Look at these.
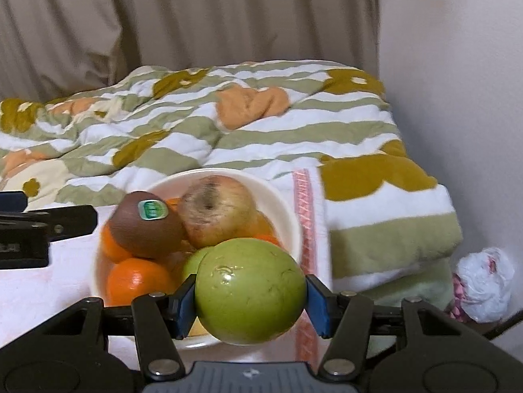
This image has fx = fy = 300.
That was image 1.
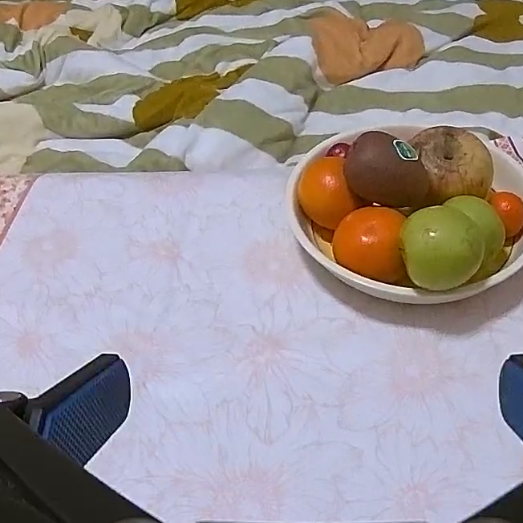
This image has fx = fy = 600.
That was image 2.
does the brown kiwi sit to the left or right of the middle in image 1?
left
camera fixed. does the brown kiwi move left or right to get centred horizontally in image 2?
left
